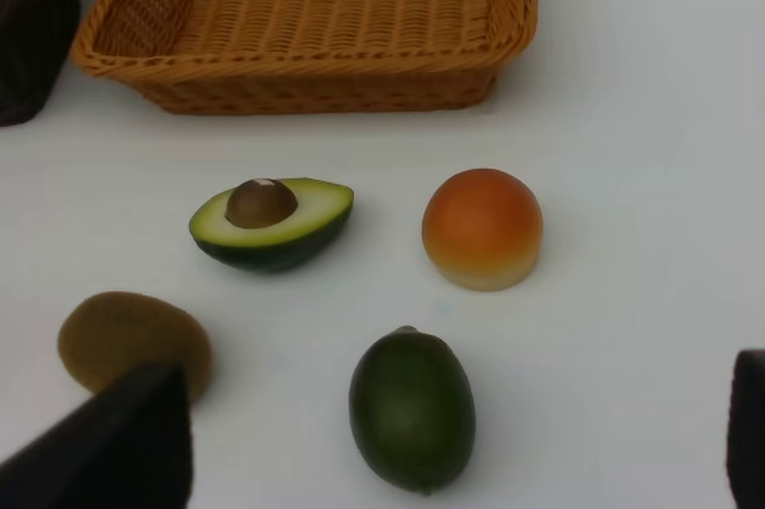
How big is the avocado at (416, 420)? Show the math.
True size ≈ 6.8 cm
Opposite edges: (377, 342), (447, 482)
Apparent size = √((447 - 377)² + (482 - 342)²) = 157 px
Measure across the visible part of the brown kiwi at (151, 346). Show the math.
True size ≈ 7.3 cm
Opposite edges: (58, 336), (211, 353)
Apparent size = √((211 - 58)² + (353 - 336)²) = 154 px
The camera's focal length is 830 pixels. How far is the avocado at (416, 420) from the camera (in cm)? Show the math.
Distance = focal length × true size / apparent size = 830 × 6.8 / 157 = 35.9 cm
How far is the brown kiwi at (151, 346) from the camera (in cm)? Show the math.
Distance = focal length × true size / apparent size = 830 × 7.3 / 154 = 39.3 cm
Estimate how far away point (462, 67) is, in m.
0.497
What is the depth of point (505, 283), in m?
0.452
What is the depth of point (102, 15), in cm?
55.8
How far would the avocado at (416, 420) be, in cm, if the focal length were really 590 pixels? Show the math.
Distance = focal length × true size / apparent size = 590 × 6.8 / 157 = 25.6 cm
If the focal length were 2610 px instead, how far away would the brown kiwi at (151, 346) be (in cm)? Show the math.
Distance = focal length × true size / apparent size = 2610 × 7.3 / 154 = 123.7 cm
